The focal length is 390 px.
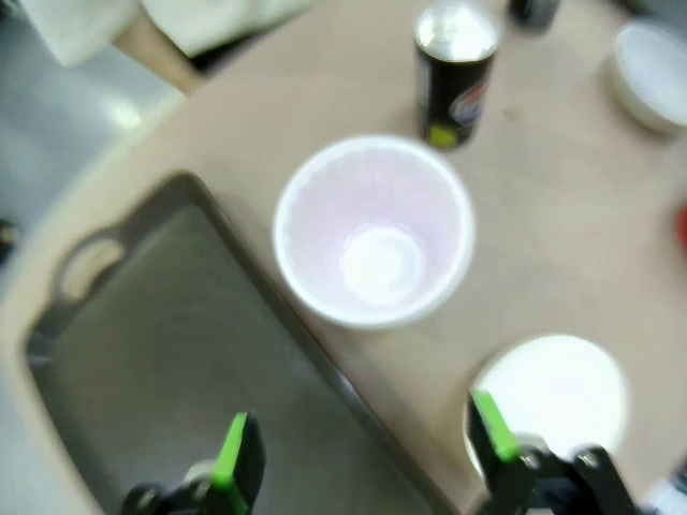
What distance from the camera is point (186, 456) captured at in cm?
26.6

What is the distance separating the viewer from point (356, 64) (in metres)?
0.335

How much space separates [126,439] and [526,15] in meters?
0.537

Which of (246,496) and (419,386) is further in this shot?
(419,386)

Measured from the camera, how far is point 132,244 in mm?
303

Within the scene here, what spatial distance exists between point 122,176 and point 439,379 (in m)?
0.329

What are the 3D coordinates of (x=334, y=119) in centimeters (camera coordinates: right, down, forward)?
(-0.1, -12.8, 32.3)

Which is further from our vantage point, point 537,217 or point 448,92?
point 537,217

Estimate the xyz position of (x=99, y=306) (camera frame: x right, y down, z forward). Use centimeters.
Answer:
(-20.3, 3.5, 29.3)

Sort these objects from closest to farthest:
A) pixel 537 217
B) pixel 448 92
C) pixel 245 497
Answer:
pixel 245 497 → pixel 448 92 → pixel 537 217

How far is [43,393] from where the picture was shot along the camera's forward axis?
0.287 meters

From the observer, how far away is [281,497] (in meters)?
0.256

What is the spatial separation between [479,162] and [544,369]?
0.178 metres

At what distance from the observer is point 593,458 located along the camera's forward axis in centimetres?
7.7

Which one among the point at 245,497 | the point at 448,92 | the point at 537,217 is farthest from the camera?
the point at 537,217

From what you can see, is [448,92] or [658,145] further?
[658,145]

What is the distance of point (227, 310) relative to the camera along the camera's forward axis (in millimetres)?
287

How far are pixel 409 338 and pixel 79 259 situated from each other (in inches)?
11.82

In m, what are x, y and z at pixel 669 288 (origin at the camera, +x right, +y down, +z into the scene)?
(0.328, 0.022, 0.281)

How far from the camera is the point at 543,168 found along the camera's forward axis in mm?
308

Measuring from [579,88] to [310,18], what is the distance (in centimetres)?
29.3

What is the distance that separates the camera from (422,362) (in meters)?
0.281

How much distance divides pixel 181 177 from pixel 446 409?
0.927 ft
